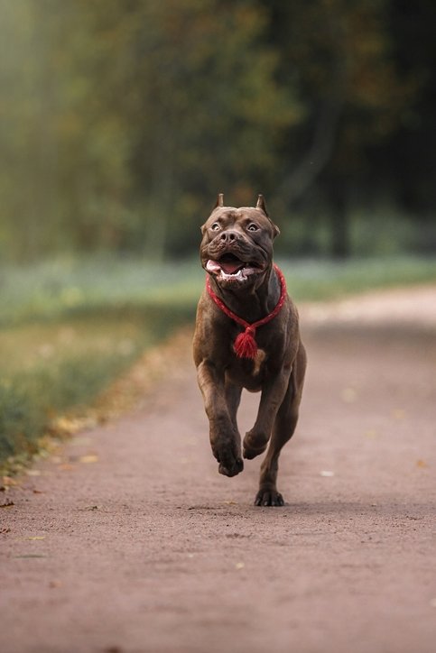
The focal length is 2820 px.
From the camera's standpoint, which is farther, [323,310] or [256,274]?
[323,310]

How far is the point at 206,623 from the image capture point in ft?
33.7

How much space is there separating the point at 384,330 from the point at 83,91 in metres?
19.2

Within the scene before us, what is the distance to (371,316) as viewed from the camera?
54719 mm

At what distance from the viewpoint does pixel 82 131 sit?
217 feet

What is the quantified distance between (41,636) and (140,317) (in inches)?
1476

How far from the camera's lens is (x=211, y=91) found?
6962 centimetres

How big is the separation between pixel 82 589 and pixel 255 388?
5002 millimetres

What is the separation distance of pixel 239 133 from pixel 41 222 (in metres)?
11.2

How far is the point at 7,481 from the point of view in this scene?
19.4 metres

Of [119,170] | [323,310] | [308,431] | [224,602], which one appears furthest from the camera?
[119,170]

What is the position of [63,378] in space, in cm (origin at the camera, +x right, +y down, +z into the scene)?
(-162, 55, 2956)

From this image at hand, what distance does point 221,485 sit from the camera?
19.6 m

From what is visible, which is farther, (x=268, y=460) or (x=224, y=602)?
(x=268, y=460)

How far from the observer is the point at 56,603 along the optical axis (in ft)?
36.0

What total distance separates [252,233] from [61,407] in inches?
502

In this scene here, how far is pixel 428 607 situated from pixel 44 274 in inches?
1876

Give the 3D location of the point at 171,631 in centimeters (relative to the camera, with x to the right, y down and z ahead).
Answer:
(-17, 109, 1007)

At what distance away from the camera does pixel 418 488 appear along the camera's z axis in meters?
19.1

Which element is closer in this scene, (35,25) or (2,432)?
(2,432)

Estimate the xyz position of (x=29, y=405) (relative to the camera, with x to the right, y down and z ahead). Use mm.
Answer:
(-1638, 686, 24437)

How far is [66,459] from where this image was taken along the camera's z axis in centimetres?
2233

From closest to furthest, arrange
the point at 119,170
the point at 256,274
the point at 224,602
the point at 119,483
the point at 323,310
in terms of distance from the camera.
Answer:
the point at 224,602 < the point at 256,274 < the point at 119,483 < the point at 323,310 < the point at 119,170
